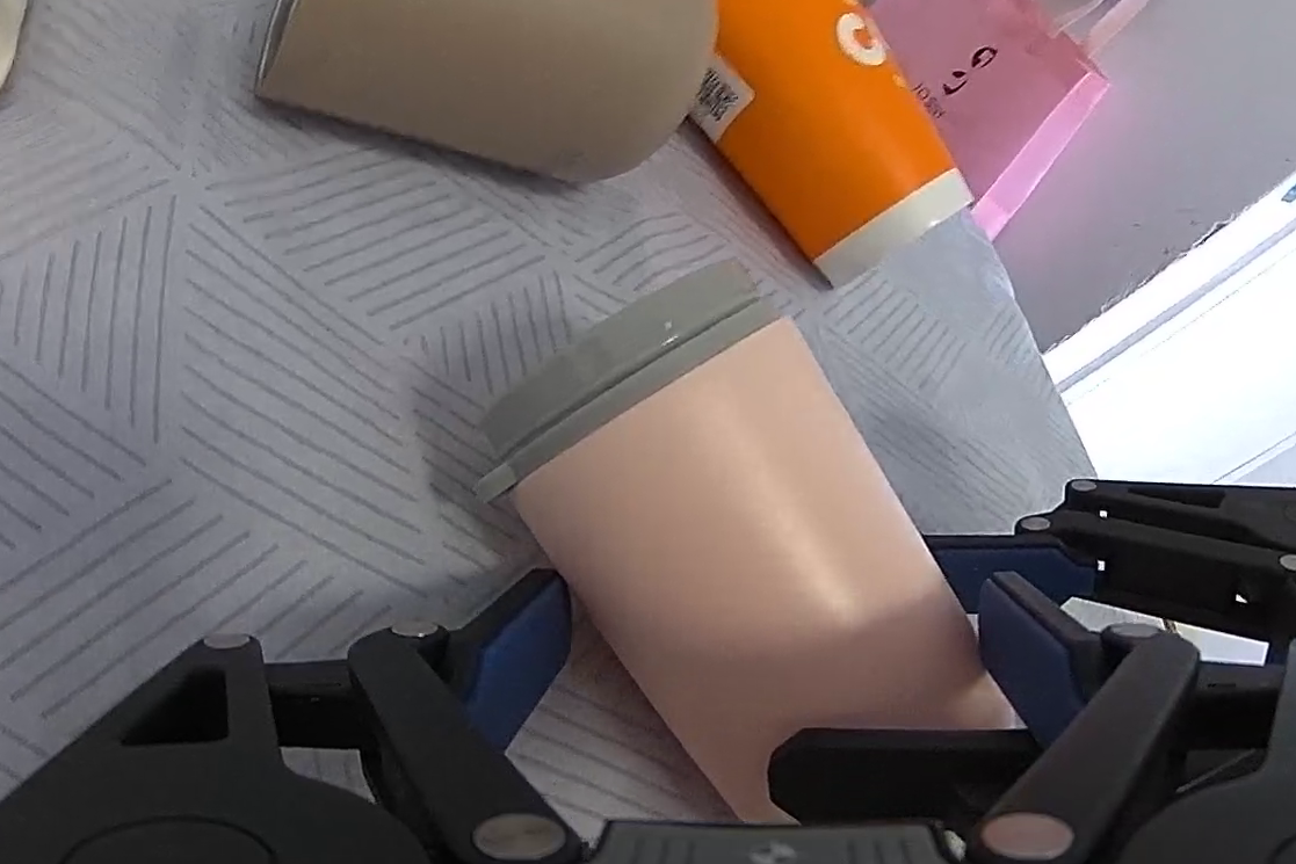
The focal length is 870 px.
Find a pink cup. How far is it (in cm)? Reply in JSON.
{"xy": [746, 528], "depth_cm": 13.4}
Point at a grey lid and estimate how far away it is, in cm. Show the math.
Pixel: (618, 389)
Edges: (490, 448), (750, 280)
Size in the image = √((750 − 490)² + (448 − 280)²) = 310 px
Physical size ≈ 5.2 cm
Depth = focal length × physical size / size in the image = 870 × 5.2 / 310 = 14.6 cm
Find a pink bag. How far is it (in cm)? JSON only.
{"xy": [990, 75], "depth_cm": 88.9}
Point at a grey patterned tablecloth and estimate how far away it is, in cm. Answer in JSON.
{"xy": [120, 319], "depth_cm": 13.0}
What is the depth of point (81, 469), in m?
0.113
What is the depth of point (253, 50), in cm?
18.2
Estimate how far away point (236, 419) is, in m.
0.139
